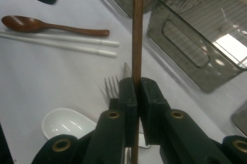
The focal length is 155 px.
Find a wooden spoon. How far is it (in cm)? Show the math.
Pixel: (26, 24)
Opposite edges: (2, 21), (106, 36)
Size in the image = √((106 − 2)² + (36 − 21)²) = 105 px
True size ≈ 17.9 cm
Distance from the camera = focal length × true size / size in the image = 155 × 17.9 / 105 = 26.4 cm
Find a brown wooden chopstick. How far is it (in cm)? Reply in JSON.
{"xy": [137, 37], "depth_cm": 8.0}
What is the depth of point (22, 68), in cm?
24.2
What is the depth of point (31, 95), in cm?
22.3
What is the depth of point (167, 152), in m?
0.065
